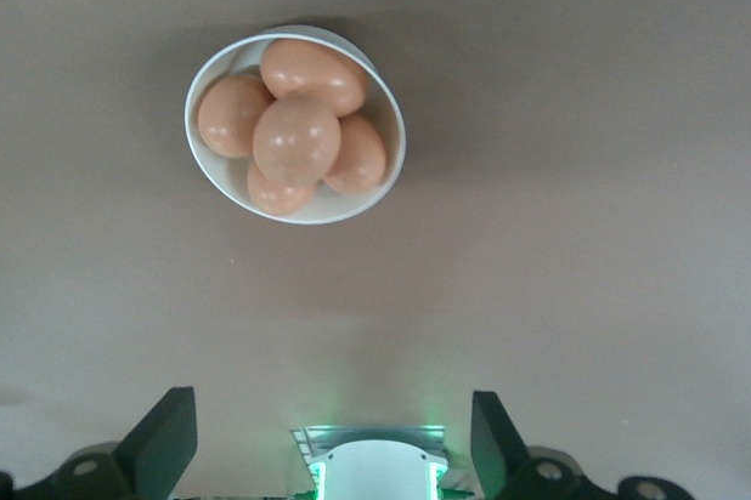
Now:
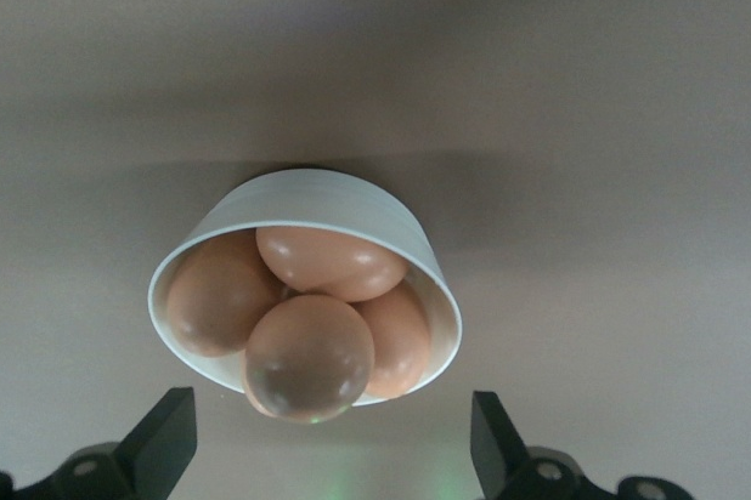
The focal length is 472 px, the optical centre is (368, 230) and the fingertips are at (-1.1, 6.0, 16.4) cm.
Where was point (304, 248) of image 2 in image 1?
[294, 64]
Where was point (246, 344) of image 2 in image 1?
[251, 147]
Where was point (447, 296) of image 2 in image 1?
[396, 115]
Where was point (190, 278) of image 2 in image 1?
[214, 95]
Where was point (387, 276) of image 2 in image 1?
[352, 98]
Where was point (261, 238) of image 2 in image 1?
[264, 64]
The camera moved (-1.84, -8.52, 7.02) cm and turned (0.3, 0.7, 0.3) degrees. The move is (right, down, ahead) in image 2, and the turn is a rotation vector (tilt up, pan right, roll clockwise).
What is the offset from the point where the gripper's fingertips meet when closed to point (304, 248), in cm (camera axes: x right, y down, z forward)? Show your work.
Same point in image 1: (294, 64)
Lens distortion: small
Without the rotation = (294, 64) rotated by (-0.3, -0.7, -0.3) degrees = (287, 67)
Disparity in y = 67 - 248 = -181 px
Pixels from centre = 67 - 230 = -163 px
Depth = (focal length × move down - pixels from centre × move ahead) / disparity = (472 × (-8.52) - (-163) × 7.02) / (-181) = (-4021.44 - (-1144.26)) / (-181) = -2877.18 / (-181) = 15.9 cm
Right of the camera = (x - centre x) × depth / focal length = (304 - 368) × 15.9 / 472 = -2.2 cm
Down from the camera = (y - centre y) × depth / focal length = (248 - 230) × 15.9 / 472 = 0.6 cm
Offset = (right, down, depth) - fingertips = (-2.2, 0.6, 15.9) - (-1.1, 6.0, 16.4) = (-1.1, -5.4, -0.5) cm
Between the fingers? no
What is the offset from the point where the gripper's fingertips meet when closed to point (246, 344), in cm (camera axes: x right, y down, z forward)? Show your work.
Same point in image 1: (251, 147)
Lens distortion: small
Without the rotation = (251, 147) rotated by (-0.3, -0.7, -0.3) degrees = (245, 150)
Disparity in y = 150 - 344 = -194 px
Pixels from centre = 150 - 230 = -80 px
Depth = (focal length × move down - pixels from centre × move ahead) / disparity = (472 × (-8.52) - (-80) × 7.02) / (-194) = (-4021.44 - (-561.6)) / (-194) = -3459.84 / (-194) = 17.8 cm
Right of the camera = (x - centre x) × depth / focal length = (246 - 368) × 17.8 / 472 = -4.6 cm
Down from the camera = (y - centre y) × depth / focal length = (344 - 230) × 17.8 / 472 = 4.3 cm
Offset = (right, down, depth) - fingertips = (-4.6, 4.3, 17.8) - (-1.1, 6.0, 16.4) = (-3.5, -1.7, 1.4) cm
Between the fingers? no
